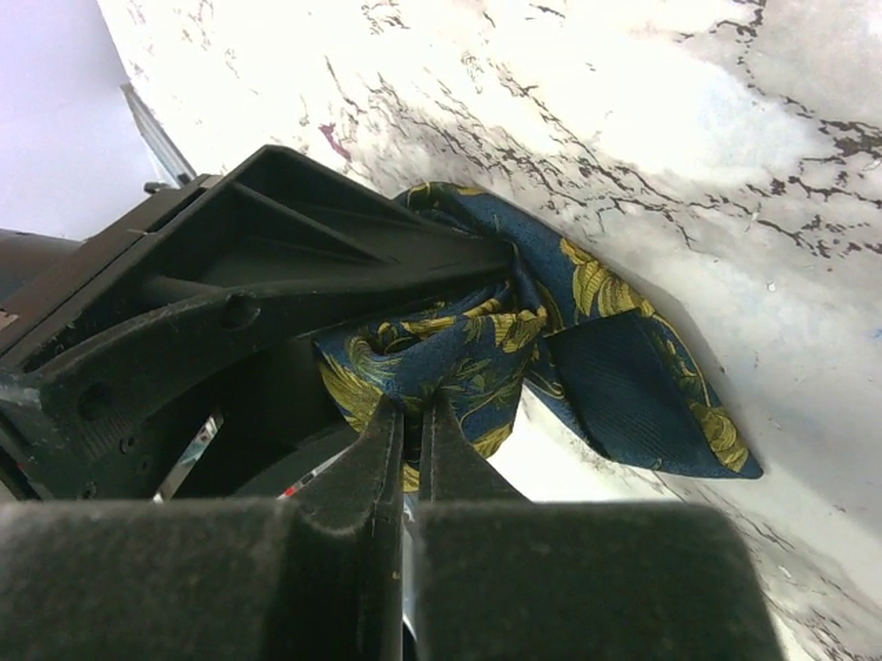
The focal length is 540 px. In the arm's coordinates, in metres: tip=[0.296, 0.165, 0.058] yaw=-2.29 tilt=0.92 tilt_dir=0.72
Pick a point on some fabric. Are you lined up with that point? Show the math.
Fabric: at (565, 329)
Spot straight below the gripper: (551, 327)
Error right in the image ≈ 0.013 m
Error up in the image ≈ 0.014 m
Image right, in the arm's axes = (cos(yaw), sin(yaw)) = (cos(-2.29), sin(-2.29)) = (-0.659, -0.752)
Image up, in the arm's axes = (-sin(yaw), cos(yaw)) = (0.752, -0.659)
Move = error right · image right + error up · image up = 0.013 · (-0.659, -0.752) + 0.014 · (0.752, -0.659) = (0.002, -0.019) m
Target = tip + move = (0.296, 0.165) + (0.002, -0.019) = (0.298, 0.146) m
Length of the move = √(0.002² + (-0.019)²) = 0.019 m
Lined up (within 0.02 m)? 0.019 < 0.02, so yes
